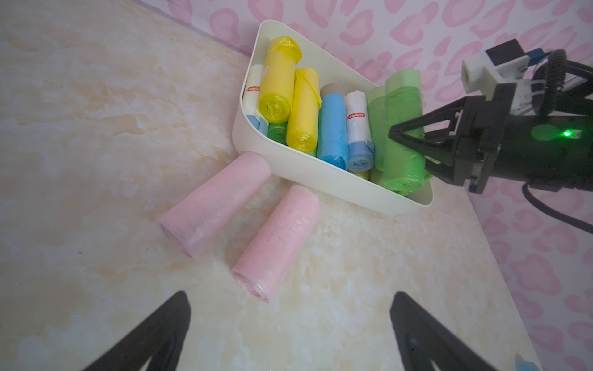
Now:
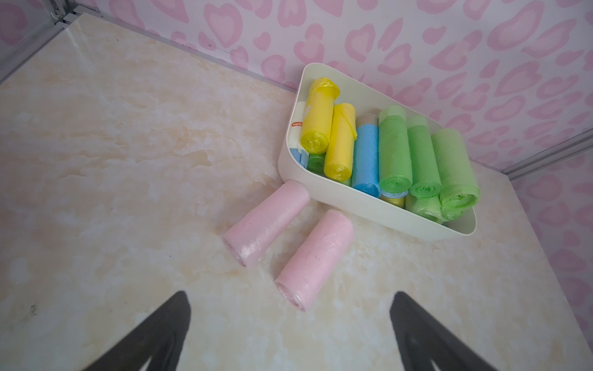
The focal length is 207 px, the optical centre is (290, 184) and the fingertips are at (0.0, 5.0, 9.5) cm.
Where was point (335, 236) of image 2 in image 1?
[301, 213]
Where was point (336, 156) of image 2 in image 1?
[299, 123]
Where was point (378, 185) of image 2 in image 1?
[344, 157]
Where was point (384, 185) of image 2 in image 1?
[350, 158]
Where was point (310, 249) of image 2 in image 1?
[273, 230]
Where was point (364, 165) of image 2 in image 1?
[330, 135]
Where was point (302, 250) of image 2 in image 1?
[263, 232]
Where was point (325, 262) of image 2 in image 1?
[290, 243]
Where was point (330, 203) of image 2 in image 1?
[293, 179]
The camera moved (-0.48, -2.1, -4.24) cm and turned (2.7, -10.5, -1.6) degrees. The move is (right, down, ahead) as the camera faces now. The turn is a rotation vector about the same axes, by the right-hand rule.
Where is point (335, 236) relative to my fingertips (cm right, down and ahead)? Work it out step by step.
In image 1: (301, 213)
Lens distortion: small, but non-square pixels can throw off triangulation
Estimated depth: about 28.9 cm
Right of the camera: about 6.4 cm
Down from the camera: about 6.7 cm
From the fingertips = (right, down, depth) - fingertips = (6.4, 6.7, 28.9) - (0.0, 5.0, 9.5) = (6.4, 1.7, 19.4) cm
Would closing now pinch that exact spot? no
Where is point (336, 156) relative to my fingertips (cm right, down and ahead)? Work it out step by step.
In image 1: (299, 123)
Lens distortion: small, but non-square pixels can throw off triangulation
Estimated depth: about 30.9 cm
Right of the camera: about 6.9 cm
Down from the camera: about -4.0 cm
From the fingertips = (right, down, depth) - fingertips = (6.9, -4.0, 30.9) - (0.0, 5.0, 9.5) = (6.9, -9.0, 21.4) cm
Would closing now pinch that exact spot? no
